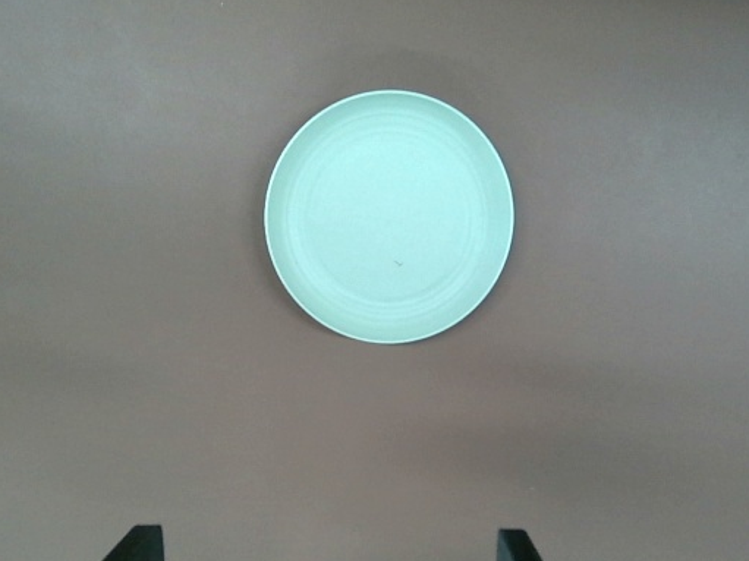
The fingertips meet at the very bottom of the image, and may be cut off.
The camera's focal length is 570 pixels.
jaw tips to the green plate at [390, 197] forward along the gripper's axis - 15.1in.
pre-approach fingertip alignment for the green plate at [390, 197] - Right 1.2in, then up 5.7in.
